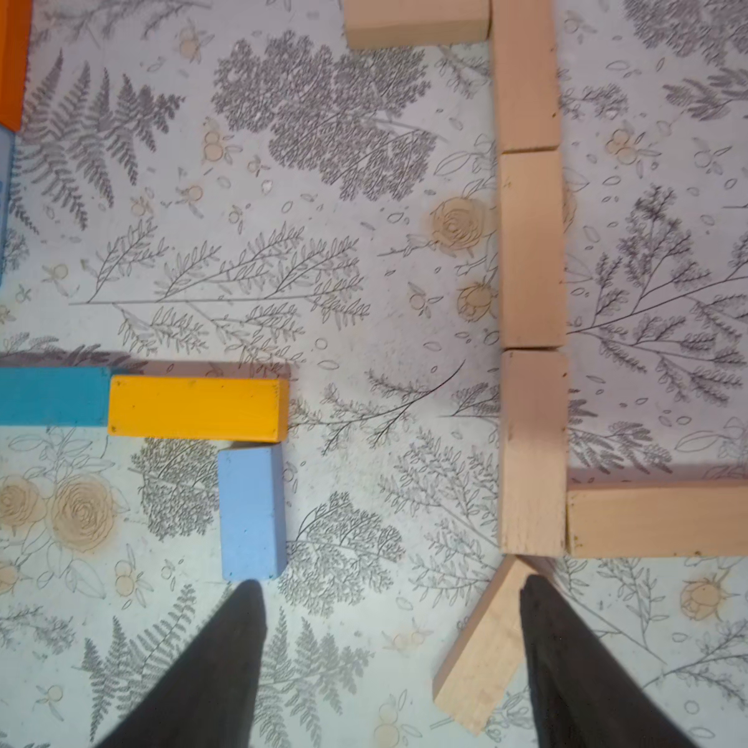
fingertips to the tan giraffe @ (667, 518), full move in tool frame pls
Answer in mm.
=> 125 millimetres right / 56 millimetres down / 82 millimetres forward.
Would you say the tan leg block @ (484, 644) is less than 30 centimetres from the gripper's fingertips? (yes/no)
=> Yes.
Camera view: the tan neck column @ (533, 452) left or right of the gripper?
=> Right.
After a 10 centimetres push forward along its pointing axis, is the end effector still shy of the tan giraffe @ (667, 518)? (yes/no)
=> No.
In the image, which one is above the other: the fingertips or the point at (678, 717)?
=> The fingertips.
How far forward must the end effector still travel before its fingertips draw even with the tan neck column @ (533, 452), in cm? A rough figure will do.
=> 10 centimetres.
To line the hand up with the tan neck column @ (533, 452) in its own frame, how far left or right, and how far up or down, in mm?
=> 65 millimetres right / 35 millimetres down.
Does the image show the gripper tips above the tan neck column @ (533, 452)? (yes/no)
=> No.
